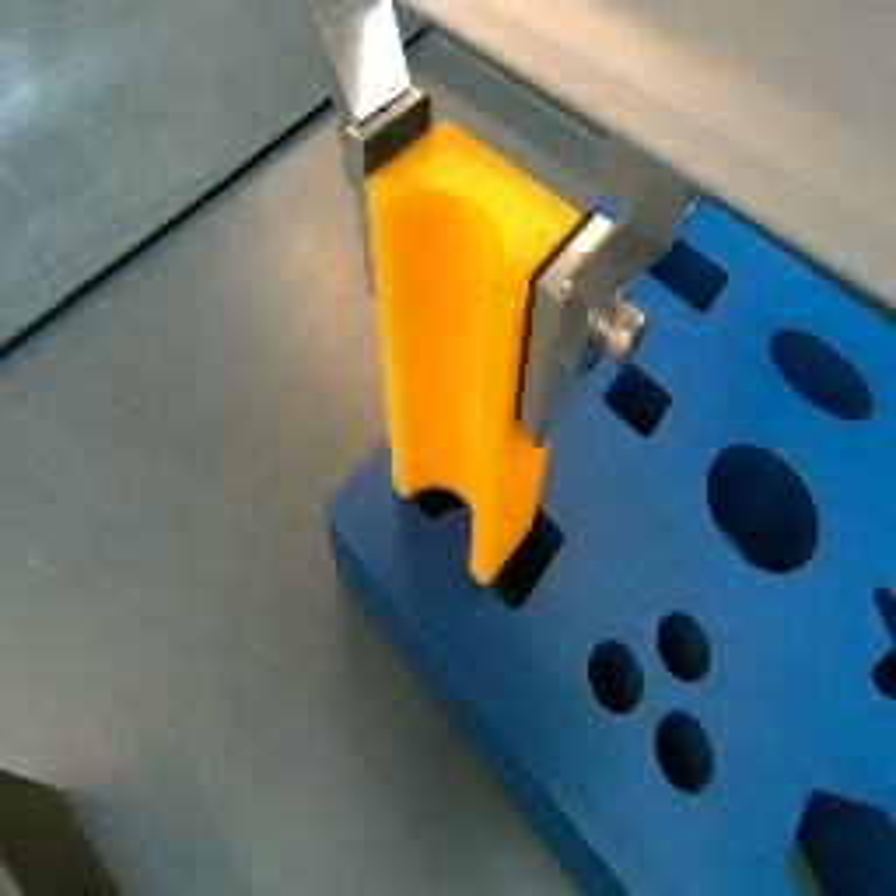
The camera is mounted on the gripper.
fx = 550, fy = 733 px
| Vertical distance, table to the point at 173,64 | 4 cm |
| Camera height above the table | 23 cm |
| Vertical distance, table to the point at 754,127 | 19 cm |
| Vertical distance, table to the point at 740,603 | 5 cm |
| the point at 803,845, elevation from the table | 0 cm |
